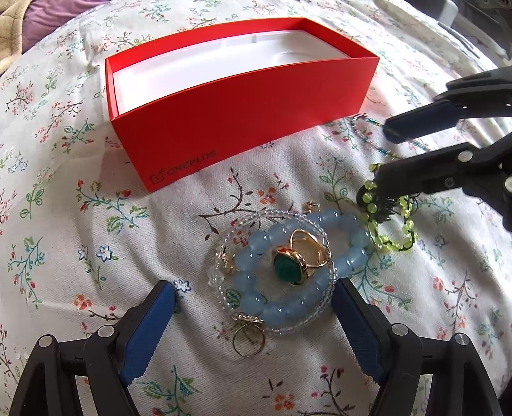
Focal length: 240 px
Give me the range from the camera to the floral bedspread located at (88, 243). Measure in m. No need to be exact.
0.11 m
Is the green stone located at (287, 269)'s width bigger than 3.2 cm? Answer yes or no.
no
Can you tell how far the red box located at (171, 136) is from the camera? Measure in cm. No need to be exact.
11 cm
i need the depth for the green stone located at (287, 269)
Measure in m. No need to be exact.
0.11 m
